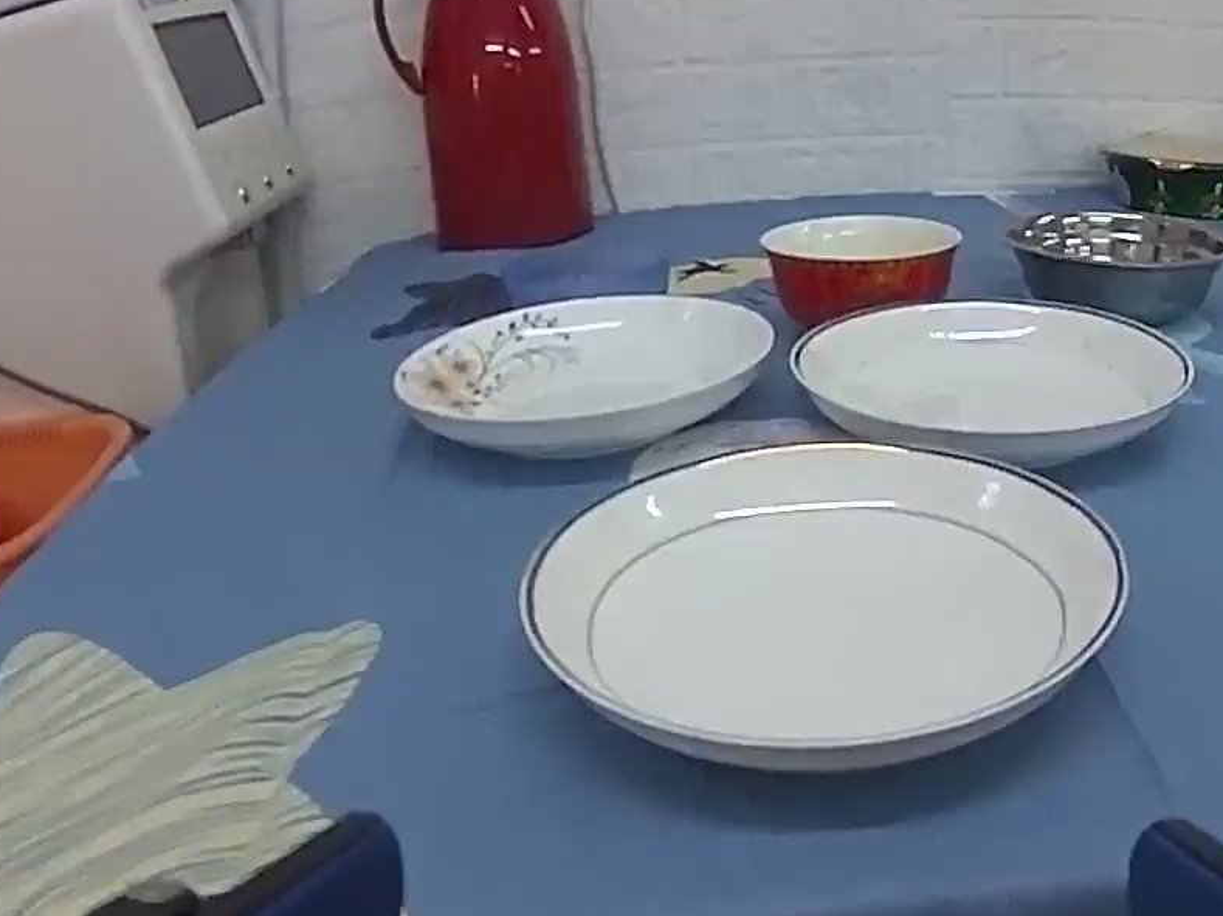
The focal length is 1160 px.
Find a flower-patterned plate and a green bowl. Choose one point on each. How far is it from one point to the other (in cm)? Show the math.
Flower-patterned plate: pixel (583, 371), depth ≈ 58.2 cm
Green bowl: pixel (1192, 175), depth ≈ 89.1 cm
Gap in the image plane ≈ 49.8 cm
Depth gap = 89.1 - 58.2 = 30.9 cm
Total distance = sqrt(gap in the image plane^2 + depth gap^2) = sqrt(49.8^2 + 30.9^2) = 58.6 cm
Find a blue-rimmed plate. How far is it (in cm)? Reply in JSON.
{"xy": [823, 603], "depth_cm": 35.8}
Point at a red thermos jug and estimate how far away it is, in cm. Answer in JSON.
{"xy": [499, 86], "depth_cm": 86.9}
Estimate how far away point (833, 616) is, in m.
0.353
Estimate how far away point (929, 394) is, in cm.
51.6
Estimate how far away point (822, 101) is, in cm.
100.0
